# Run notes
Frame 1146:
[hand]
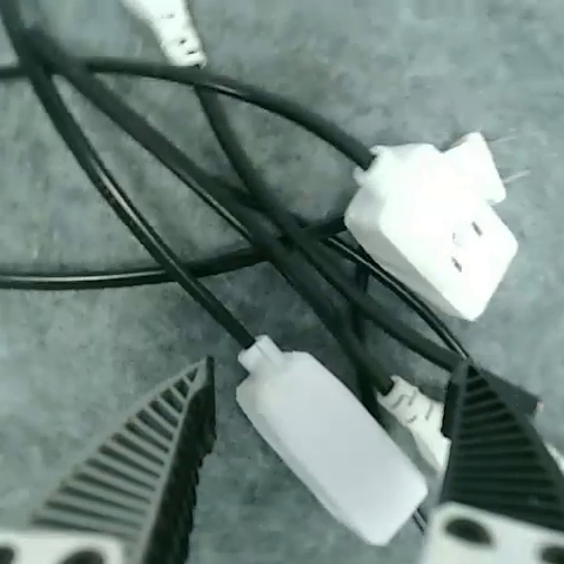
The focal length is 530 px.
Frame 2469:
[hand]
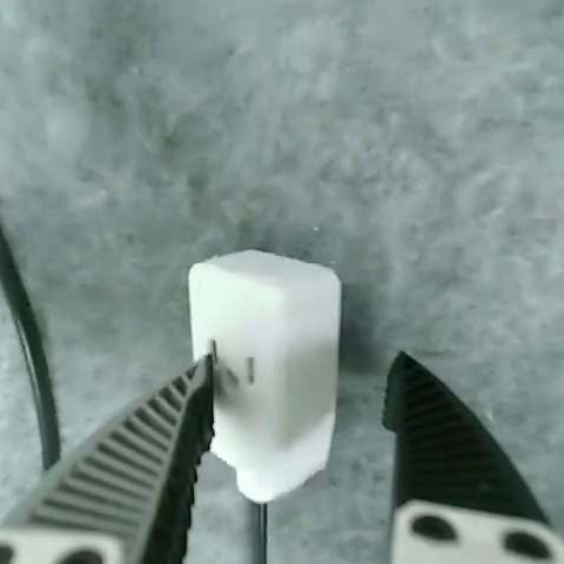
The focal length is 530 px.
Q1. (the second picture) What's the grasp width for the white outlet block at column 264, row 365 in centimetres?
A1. approximately 2.8 cm

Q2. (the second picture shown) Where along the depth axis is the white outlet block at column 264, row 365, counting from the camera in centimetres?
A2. approximately 10.6 cm

